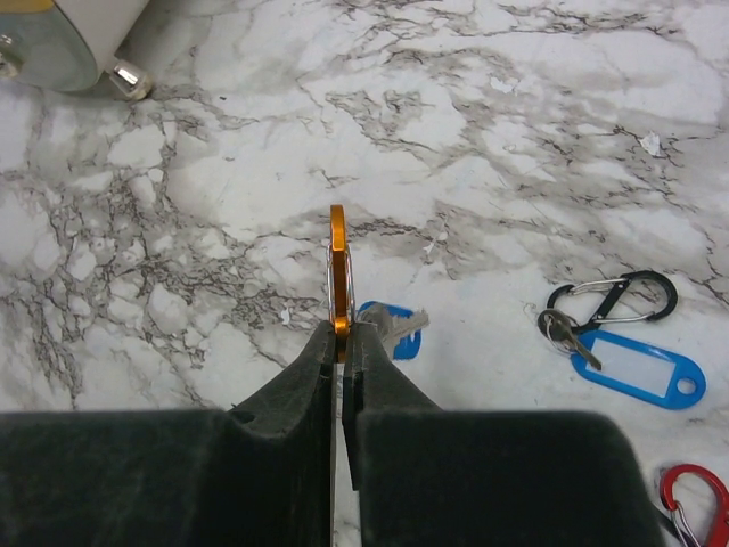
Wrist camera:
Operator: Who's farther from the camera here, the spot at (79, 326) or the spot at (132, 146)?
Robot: spot at (132, 146)
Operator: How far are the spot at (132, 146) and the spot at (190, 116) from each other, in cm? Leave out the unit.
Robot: 5.4
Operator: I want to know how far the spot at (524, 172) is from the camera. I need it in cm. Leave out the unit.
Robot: 23.3
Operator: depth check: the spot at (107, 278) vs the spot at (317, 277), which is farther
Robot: spot at (107, 278)
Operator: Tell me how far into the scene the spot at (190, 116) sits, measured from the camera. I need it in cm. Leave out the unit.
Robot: 33.5
